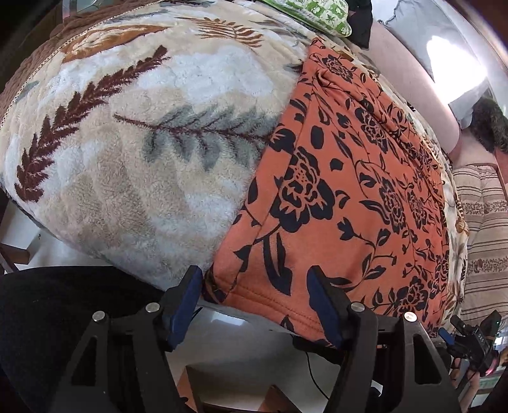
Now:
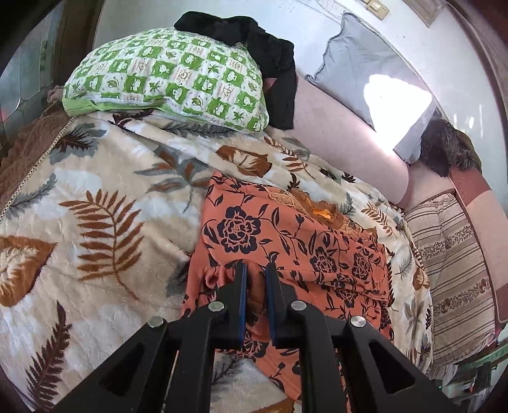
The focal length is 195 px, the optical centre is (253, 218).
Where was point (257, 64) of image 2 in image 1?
out of view
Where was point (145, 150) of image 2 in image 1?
[256, 13]
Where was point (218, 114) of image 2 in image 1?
[315, 13]
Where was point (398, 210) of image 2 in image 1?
[448, 160]
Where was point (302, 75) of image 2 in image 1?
[375, 19]
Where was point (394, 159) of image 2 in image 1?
[449, 112]
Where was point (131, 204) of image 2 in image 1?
[249, 28]
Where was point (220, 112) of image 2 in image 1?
[317, 11]
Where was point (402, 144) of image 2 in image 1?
[456, 104]
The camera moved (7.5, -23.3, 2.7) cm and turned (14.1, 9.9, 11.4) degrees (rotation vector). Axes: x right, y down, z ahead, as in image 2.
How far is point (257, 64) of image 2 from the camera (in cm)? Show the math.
In image 1: out of view, so can't triangulate
Depth ≈ 41.7 cm
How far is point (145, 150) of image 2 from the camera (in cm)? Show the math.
In image 1: (256, 13)
Lens distortion: too large to triangulate
Depth ≈ 29.9 cm
